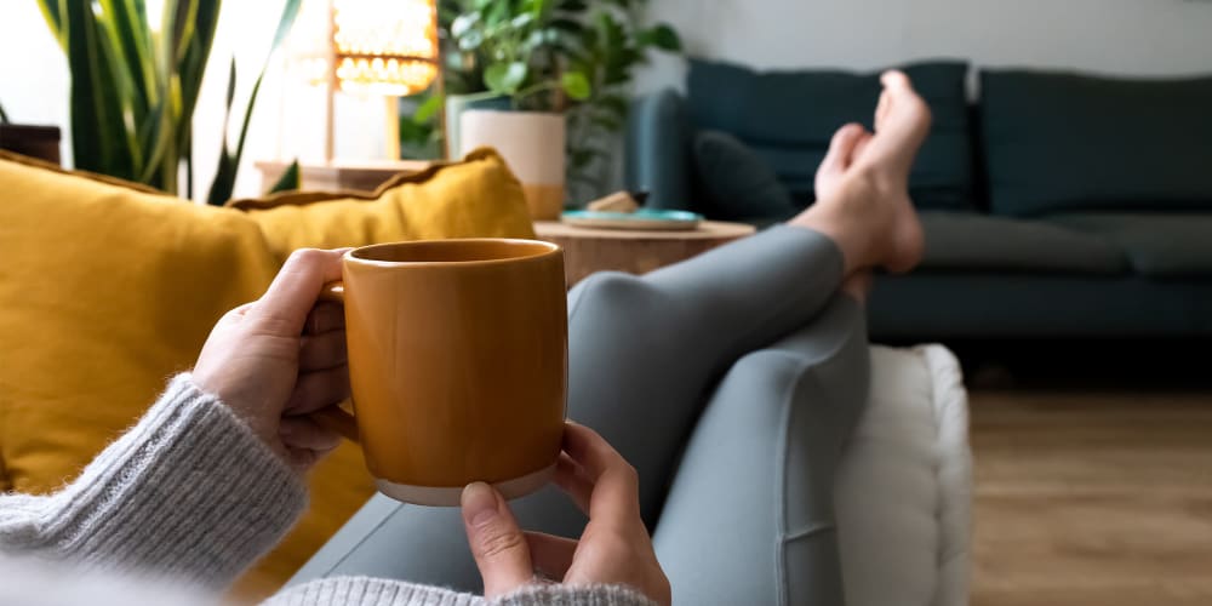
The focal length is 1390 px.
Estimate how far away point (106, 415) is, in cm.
79.5
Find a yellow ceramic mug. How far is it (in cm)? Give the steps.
Position in the image: (455, 365)
Opposite edges: (452, 241), (457, 503)
Span in the image = √((457 - 452)² + (503 - 241)²) = 262 px
True span ≈ 11.2 cm
Distance = focal length × true span / span in the image = 1390 × 11.2 / 262 = 59.4 cm
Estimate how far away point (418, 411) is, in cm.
59.3
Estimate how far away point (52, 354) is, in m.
0.788
